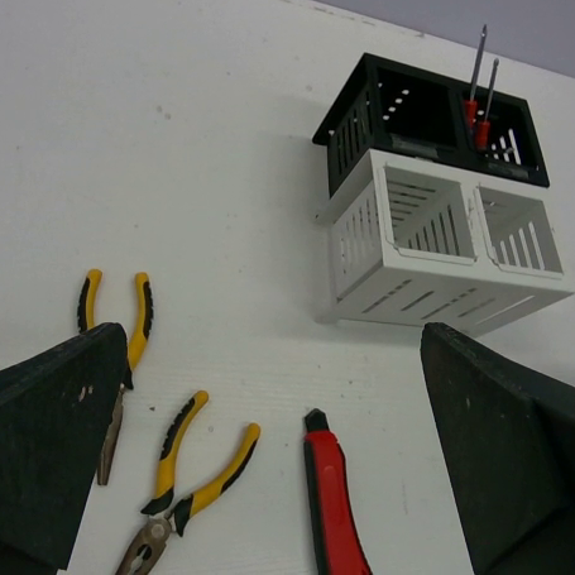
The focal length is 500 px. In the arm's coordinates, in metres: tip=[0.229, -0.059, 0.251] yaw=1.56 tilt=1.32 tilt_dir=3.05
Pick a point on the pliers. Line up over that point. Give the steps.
Pliers: at (145, 549)
Going straight down, the gripper lands at: (173, 432)
Error right in the image: about -0.010 m
Error up in the image: about -0.078 m
Image right, in the arm's axes = (cos(yaw), sin(yaw)) = (cos(1.56), sin(1.56)) = (0.011, 1.000)
Image up, in the arm's axes = (-sin(yaw), cos(yaw)) = (-1.000, 0.011)
Move = error right * image right + error up * image up = -0.010 * (0.011, 1.000) + (-0.078) * (-1.000, 0.011) = (0.078, -0.011) m
Goal = tip + move = (0.229, -0.059) + (0.078, -0.011) = (0.307, -0.070) m
Distance to move = sqrt(0.078^2 + (-0.011)^2) = 0.079 m
Already lined up (within 0.02 m)? 0.079 >= 0.02, so no
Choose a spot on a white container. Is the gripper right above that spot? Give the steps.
White container: at (407, 215)
Going straight down, the gripper lands at: (173, 432)
Error right in the image: about 0.188 m
Error up in the image: about 0.195 m
Image right, in the arm's axes = (cos(yaw), sin(yaw)) = (cos(1.56), sin(1.56)) = (0.011, 1.000)
Image up, in the arm's axes = (-sin(yaw), cos(yaw)) = (-1.000, 0.011)
Move = error right * image right + error up * image up = 0.188 * (0.011, 1.000) + 0.195 * (-1.000, 0.011) = (-0.193, 0.190) m
Goal = tip + move = (0.229, -0.059) + (-0.193, 0.190) = (0.036, 0.131) m
Distance to move = sqrt((-0.193)^2 + 0.190^2) = 0.271 m
Lined up (within 0.02 m)? 0.271 >= 0.02, so no
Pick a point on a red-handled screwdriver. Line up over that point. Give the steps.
Red-handled screwdriver: at (483, 129)
Going straight down, the gripper lands at: (173, 432)
Error right in the image: about 0.258 m
Error up in the image: about 0.283 m
Image right, in the arm's axes = (cos(yaw), sin(yaw)) = (cos(1.56), sin(1.56)) = (0.011, 1.000)
Image up, in the arm's axes = (-sin(yaw), cos(yaw)) = (-1.000, 0.011)
Move = error right * image right + error up * image up = 0.258 * (0.011, 1.000) + 0.283 * (-1.000, 0.011) = (-0.280, 0.261) m
Goal = tip + move = (0.229, -0.059) + (-0.280, 0.261) = (-0.051, 0.202) m
Distance to move = sqrt((-0.280)^2 + 0.261^2) = 0.383 m
Already lined up (within 0.02 m)? 0.383 >= 0.02, so no
